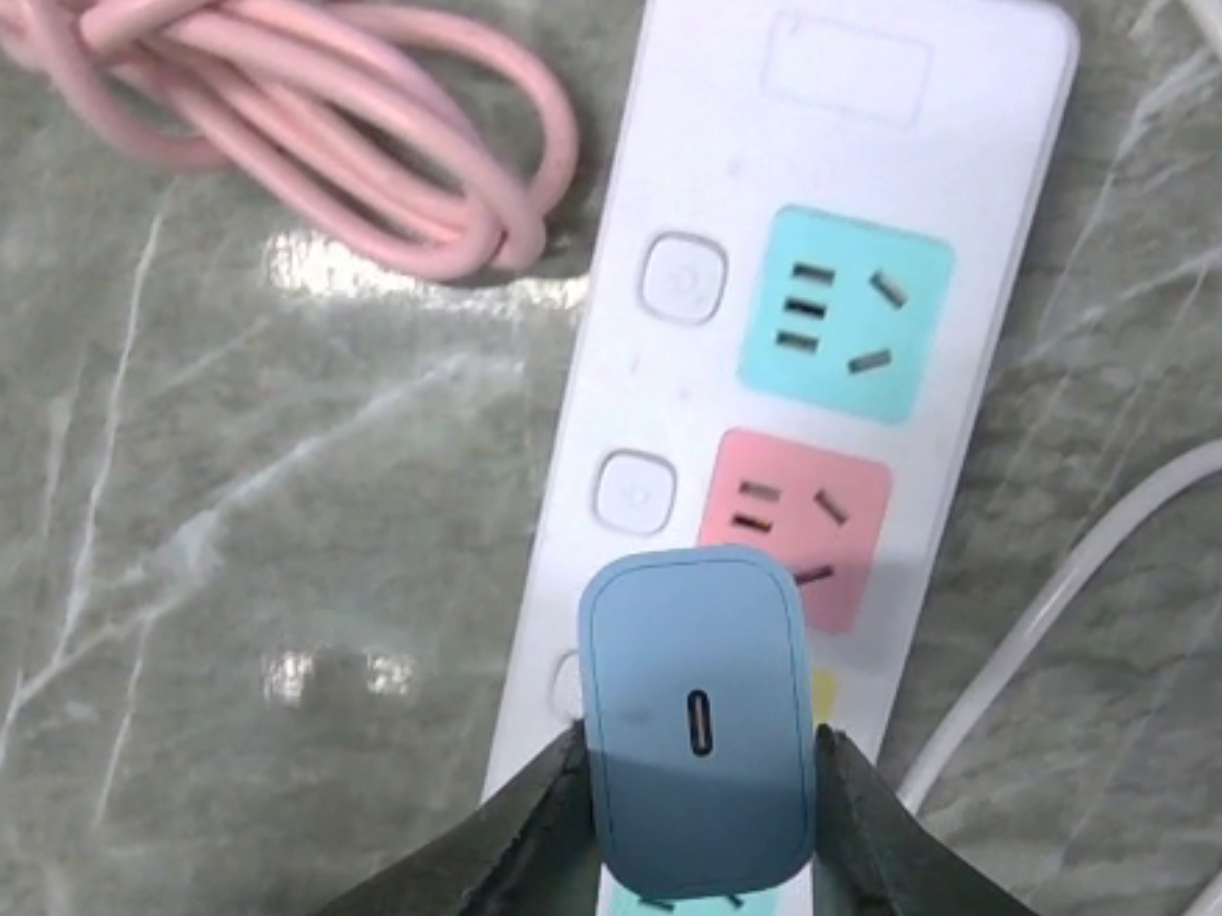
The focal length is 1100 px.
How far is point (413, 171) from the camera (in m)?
0.234
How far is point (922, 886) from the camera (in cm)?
9.3
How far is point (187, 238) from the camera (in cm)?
24.6
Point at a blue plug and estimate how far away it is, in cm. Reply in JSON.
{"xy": [697, 661], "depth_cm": 13.1}
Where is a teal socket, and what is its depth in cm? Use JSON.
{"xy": [850, 299], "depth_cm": 20.3}
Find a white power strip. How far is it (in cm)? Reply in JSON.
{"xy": [839, 137], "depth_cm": 19.8}
